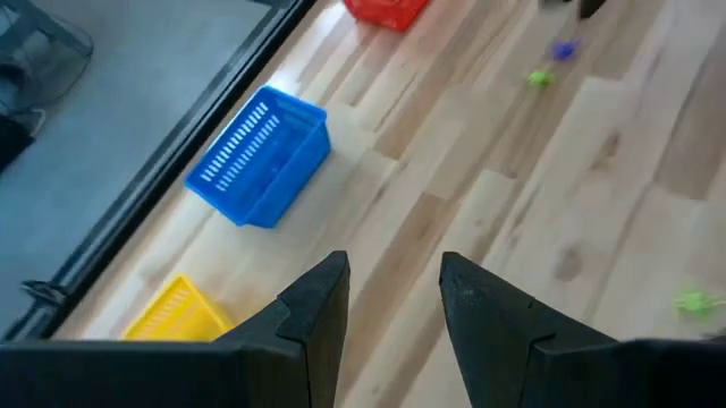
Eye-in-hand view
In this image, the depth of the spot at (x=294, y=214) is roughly 43 centimetres.
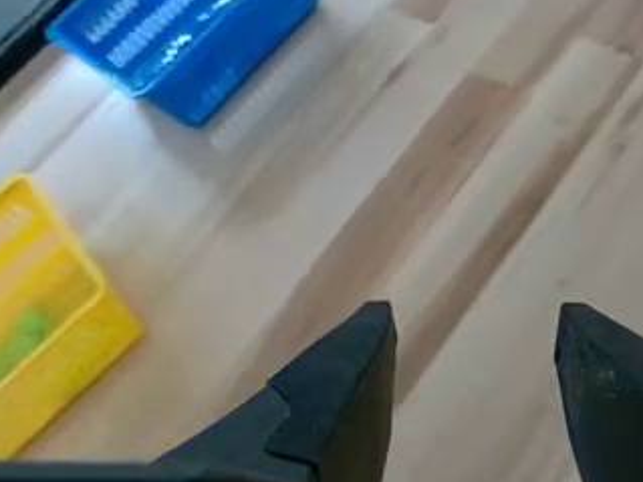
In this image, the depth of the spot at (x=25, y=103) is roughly 52 centimetres.
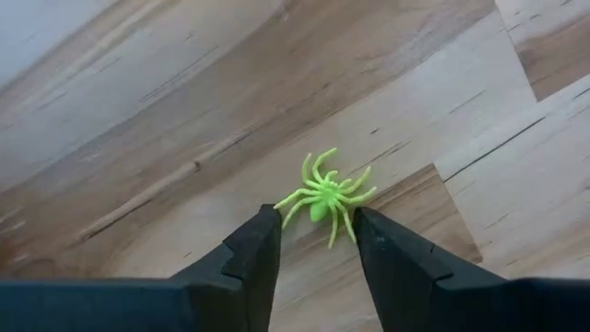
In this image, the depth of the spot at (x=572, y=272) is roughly 10 centimetres.
